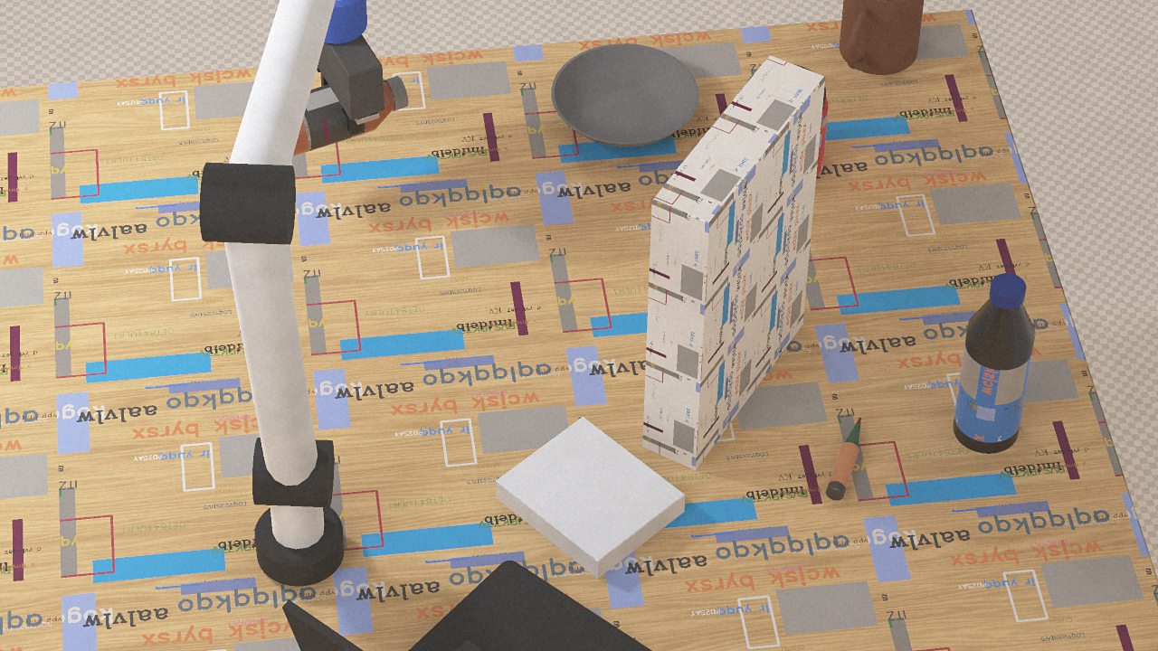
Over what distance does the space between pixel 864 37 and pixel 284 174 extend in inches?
39.16

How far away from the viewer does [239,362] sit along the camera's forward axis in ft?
9.323

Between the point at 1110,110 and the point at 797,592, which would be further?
the point at 1110,110

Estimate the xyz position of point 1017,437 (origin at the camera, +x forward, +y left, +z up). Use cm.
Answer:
(278.7, -38.7, -9.9)

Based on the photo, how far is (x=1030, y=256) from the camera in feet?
9.654

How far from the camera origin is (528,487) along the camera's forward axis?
2713 millimetres

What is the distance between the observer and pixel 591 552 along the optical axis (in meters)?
2.665

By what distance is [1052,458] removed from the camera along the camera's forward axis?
9.099 feet

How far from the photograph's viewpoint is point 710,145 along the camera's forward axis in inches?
102.19

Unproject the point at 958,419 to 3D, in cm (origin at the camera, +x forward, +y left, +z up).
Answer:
(277.2, -33.4, -8.3)

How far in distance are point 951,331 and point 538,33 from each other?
143.7 cm

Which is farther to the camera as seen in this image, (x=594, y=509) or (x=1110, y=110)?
(x=1110, y=110)

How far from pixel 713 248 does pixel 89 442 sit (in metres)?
0.602

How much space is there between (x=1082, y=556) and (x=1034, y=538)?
4.4 centimetres

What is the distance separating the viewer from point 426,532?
2.710 m

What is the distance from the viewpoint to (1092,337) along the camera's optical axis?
3.833 metres

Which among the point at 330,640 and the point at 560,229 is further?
the point at 560,229
